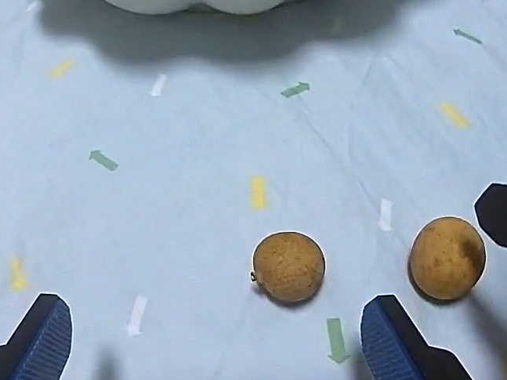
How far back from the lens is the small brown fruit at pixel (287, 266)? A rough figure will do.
6 inches
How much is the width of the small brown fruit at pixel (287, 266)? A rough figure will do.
1 inch
